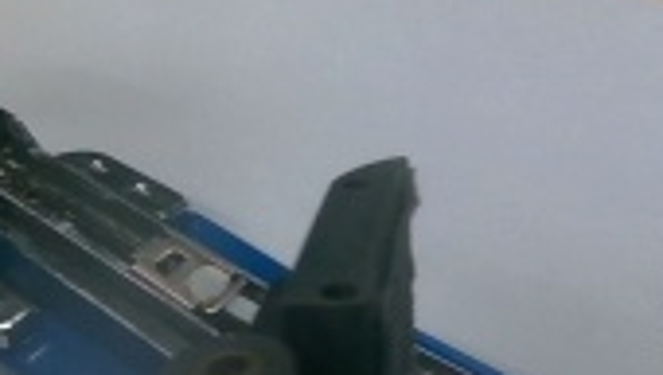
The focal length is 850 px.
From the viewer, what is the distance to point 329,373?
0.07 meters

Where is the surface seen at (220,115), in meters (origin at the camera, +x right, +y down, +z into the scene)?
(-0.034, -0.023, 0.275)

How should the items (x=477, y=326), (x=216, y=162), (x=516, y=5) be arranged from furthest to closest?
1. (x=516, y=5)
2. (x=216, y=162)
3. (x=477, y=326)

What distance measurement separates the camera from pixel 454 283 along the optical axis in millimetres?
206

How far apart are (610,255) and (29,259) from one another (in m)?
0.14

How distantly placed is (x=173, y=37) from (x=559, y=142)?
0.492ft

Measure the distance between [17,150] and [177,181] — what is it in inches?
2.06

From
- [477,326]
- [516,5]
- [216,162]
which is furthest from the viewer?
[516,5]

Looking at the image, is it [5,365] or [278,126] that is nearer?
[5,365]

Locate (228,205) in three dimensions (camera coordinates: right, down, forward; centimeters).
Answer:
(-2.7, 0.5, 24.1)

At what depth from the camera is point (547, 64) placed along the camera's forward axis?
0.28 metres

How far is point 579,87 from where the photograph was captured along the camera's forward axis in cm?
26.2

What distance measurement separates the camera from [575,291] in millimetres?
198

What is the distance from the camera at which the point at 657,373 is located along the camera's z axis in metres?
0.18

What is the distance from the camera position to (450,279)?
20.7 cm

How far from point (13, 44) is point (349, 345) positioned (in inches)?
11.23

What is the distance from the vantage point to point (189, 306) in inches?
6.73

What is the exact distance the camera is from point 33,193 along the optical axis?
20.2 centimetres

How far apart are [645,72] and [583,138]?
0.143 ft

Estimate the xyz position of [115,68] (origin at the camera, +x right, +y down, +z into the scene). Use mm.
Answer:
(-72, -41, 305)

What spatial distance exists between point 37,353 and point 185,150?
3.37 inches

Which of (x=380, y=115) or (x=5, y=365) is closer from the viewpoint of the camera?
(x=5, y=365)
